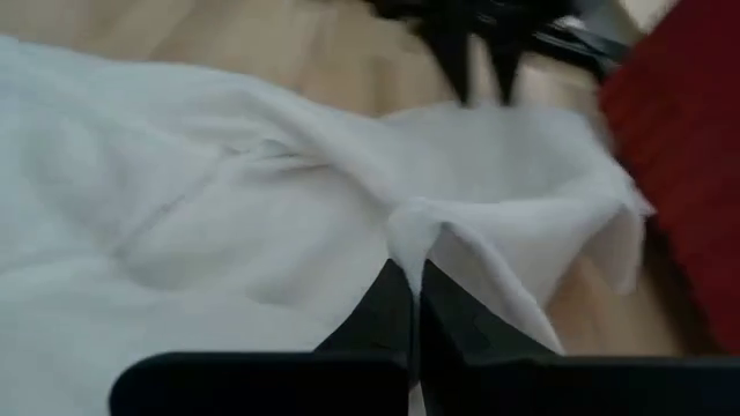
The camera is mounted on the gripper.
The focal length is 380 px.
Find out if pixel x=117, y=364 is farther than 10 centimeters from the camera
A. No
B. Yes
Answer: B
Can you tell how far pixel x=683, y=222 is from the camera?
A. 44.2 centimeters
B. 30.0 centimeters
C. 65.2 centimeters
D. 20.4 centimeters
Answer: B
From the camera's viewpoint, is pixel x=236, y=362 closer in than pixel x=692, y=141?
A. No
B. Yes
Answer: B
